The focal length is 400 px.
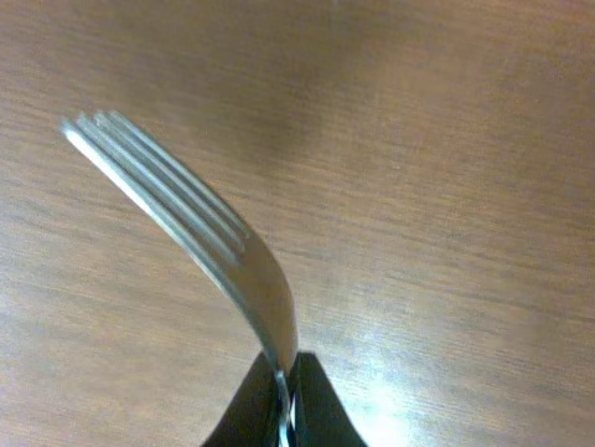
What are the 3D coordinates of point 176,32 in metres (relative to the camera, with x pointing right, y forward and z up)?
(-0.036, 0.118, 0.057)

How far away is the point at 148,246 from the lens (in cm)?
13.1

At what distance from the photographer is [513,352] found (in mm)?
137

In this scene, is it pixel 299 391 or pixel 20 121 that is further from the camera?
pixel 20 121

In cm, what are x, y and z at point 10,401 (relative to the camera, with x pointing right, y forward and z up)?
(-10.7, 14.5, -6.6)

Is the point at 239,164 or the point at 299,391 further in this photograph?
the point at 239,164

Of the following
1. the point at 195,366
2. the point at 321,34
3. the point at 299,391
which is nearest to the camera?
the point at 299,391

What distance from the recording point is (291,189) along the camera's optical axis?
12.7 cm

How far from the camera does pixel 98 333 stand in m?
0.138

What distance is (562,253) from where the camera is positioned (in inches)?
5.10

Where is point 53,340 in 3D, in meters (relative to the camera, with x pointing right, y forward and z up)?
(-0.087, 0.139, -0.042)

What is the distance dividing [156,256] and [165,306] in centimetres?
1.8

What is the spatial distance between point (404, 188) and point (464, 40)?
0.045 m

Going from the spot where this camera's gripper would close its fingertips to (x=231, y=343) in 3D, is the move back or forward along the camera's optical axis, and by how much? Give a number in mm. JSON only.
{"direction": "forward", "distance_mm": 43}

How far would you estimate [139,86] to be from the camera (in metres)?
0.121

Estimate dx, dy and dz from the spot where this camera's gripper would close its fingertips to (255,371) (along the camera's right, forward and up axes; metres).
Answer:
(-0.005, -0.015, 0.005)

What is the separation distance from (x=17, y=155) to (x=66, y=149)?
0.65 inches

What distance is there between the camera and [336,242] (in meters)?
0.130

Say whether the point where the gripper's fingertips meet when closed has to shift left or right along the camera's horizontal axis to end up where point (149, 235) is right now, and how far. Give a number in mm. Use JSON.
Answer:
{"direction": "left", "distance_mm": 45}

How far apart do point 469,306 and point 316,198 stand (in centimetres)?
6.2

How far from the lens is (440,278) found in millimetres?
132

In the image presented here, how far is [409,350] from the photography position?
0.450ft

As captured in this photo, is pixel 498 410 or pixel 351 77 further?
pixel 498 410

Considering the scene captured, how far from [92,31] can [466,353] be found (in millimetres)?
157

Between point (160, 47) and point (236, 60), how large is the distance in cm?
2.3

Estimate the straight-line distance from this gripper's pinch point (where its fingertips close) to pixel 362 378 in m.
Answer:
0.055

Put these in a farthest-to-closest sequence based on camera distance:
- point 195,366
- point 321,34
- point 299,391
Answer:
point 195,366, point 321,34, point 299,391
